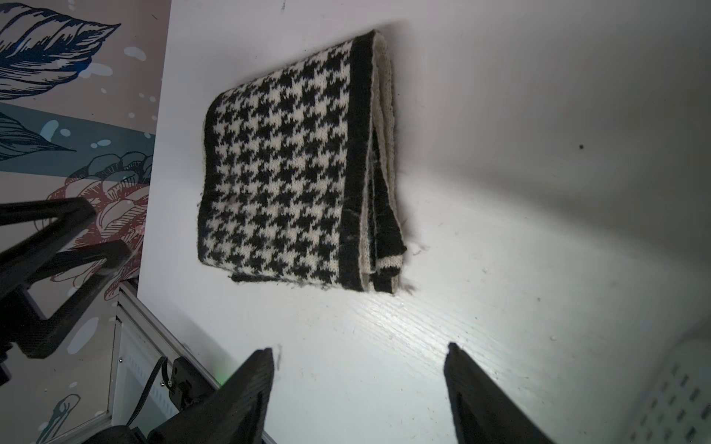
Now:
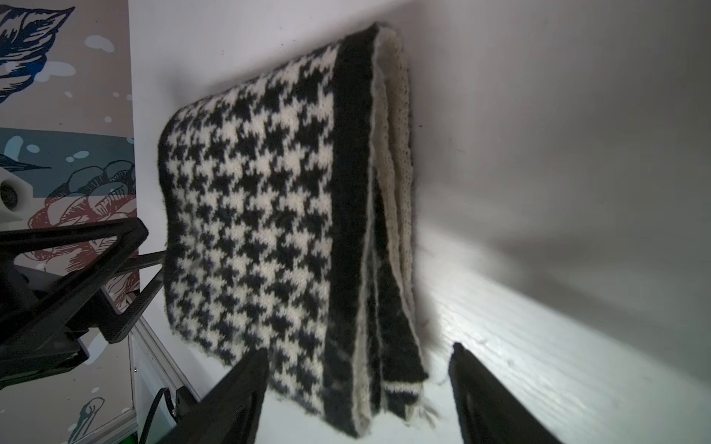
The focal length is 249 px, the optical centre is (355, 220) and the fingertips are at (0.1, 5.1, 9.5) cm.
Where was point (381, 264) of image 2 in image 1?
[376, 171]
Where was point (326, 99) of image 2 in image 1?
[345, 67]
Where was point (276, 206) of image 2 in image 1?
[307, 139]
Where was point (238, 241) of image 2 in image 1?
[274, 170]
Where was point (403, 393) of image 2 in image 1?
[389, 267]
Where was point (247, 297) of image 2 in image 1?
[279, 211]
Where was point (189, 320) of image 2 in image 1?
[223, 244]
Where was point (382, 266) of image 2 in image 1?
[377, 170]
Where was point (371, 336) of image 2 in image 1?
[370, 209]
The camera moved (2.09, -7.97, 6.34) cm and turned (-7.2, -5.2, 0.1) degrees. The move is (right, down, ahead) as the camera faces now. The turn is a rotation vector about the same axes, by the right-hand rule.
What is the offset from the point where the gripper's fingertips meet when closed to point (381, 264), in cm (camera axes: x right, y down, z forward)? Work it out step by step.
In image 1: (376, 171)
Lens distortion: small
Corrected for the turn = (376, 171) rotated by (7.2, 5.2, -0.1) degrees = (400, 137)
Parallax in y = 137 - 264 = -127 px
Pixels from centre = 137 - 220 = -83 px
Depth = (focal length * move down - pixels from centre * move ahead) / parallax = (249 * (-7.97) - (-83) * 6.34) / (-127) = (-1984.53 - (-526.22)) / (-127) = -1458.31 / (-127) = 11.5 cm
Right of the camera = (x - centre x) * depth / focal length = (381 - 355) * 11.5 / 249 = 1.2 cm
Down from the camera = (y - centre y) * depth / focal length = (264 - 220) * 11.5 / 249 = 2.0 cm
Offset = (right, down, depth) - fingertips = (1.2, 2.0, 11.5) - (0.1, 5.1, 9.5) = (1.1, -3.1, 2.0) cm
Would closing now pinch that exact spot? no
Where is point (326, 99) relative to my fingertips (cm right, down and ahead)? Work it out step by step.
In image 1: (345, 67)
Lens distortion: small, but non-square pixels can throw off triangulation
Depth ≈ 10.7 cm
Right of the camera ≈ -1.2 cm
Down from the camera ≈ -4.8 cm
Offset = (right, down, depth) - fingertips = (-1.2, -4.8, 10.7) - (0.1, 5.1, 9.5) = (-1.3, -9.9, 1.2) cm
Would closing now pinch that exact spot? no
